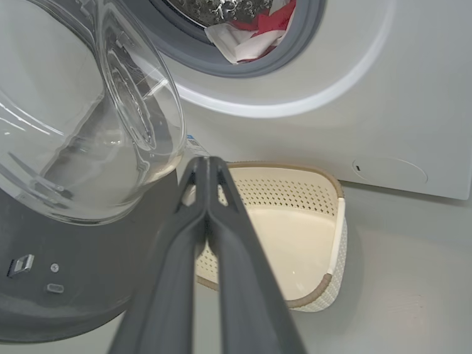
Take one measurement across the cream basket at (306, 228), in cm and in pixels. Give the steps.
Real span ~ 23.0 cm
Opposite edges: (279, 164), (336, 296)
Span in pixels = sqrt((336 - 279)**2 + (296 - 164)**2) = 144 px
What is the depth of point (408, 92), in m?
0.353
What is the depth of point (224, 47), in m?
0.496
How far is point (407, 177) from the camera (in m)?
0.490
